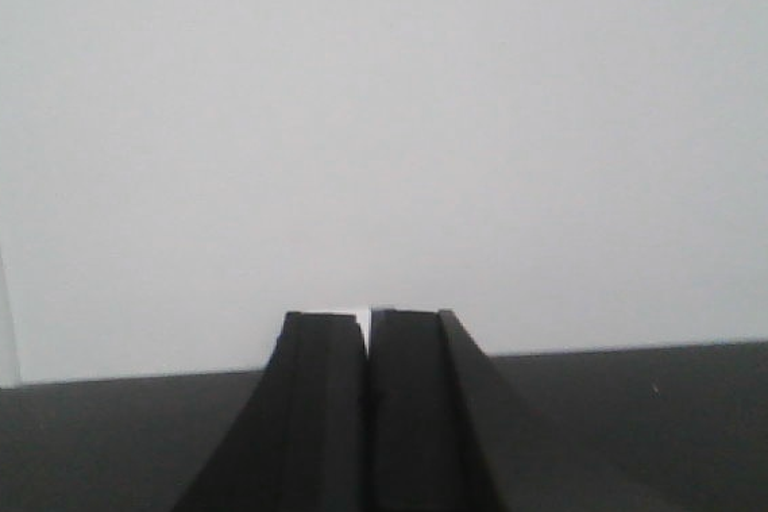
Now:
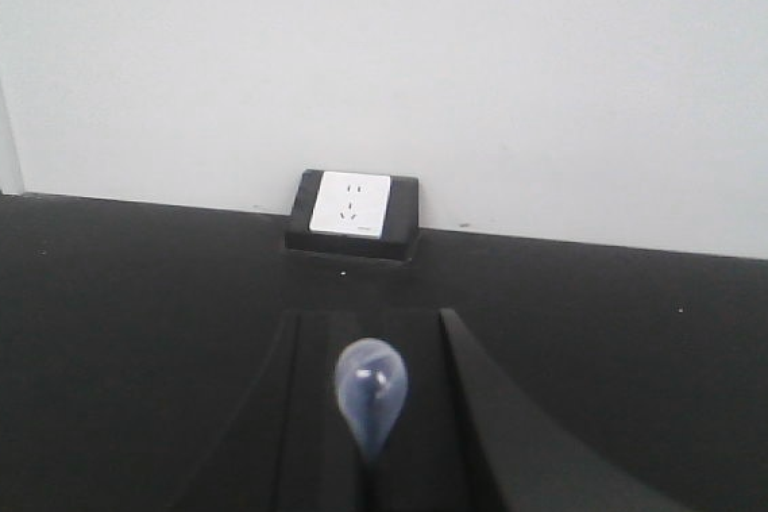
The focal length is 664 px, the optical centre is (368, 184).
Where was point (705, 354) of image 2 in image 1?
[680, 405]
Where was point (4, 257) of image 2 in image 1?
[4, 434]
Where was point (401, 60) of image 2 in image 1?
[364, 199]
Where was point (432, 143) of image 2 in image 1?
[403, 270]
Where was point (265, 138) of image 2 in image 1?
[250, 290]
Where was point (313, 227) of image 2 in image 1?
hidden
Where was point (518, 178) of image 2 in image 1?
[486, 291]
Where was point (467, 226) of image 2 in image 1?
hidden
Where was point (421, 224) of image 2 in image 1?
hidden
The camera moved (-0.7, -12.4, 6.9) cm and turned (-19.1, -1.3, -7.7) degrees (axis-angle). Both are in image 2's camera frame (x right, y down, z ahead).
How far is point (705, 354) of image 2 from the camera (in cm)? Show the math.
Same point in image 1: (680, 405)
Lens distortion: small
Corrected for the turn = (680, 405) rotated by (19.1, 1.3, 7.7) degrees = (663, 216)
Disparity in y = 216 − 354 = -138 px
Pixels from centre = 216 − 184 = 32 px
Depth = (focal length × move down − pixels from centre × move ahead) ÷ disparity = (664 × (-12.4) − 32 × 6.9) ÷ (-138) = (-8233.6 − 220.8) ÷ (-138) = -8454.4 ÷ (-138) = 61.3 cm
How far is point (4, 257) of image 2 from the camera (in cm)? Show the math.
Same point in image 1: (4, 434)
Lens distortion: small
Corrected for the turn = (4, 434) rotated by (19.1, 1.3, 7.7) degrees = (28, 155)
Disparity in y = 155 − 257 = -102 px
Pixels from centre = 155 − 184 = -29 px
Depth = (focal length × move down − pixels from centre × move ahead) ÷ disparity = (664 × (-12.4) − (-29) × 6.9) ÷ (-102) = (-8233.6 − (-200.1)) ÷ (-102) = -8033.5 ÷ (-102) = 78.8 cm
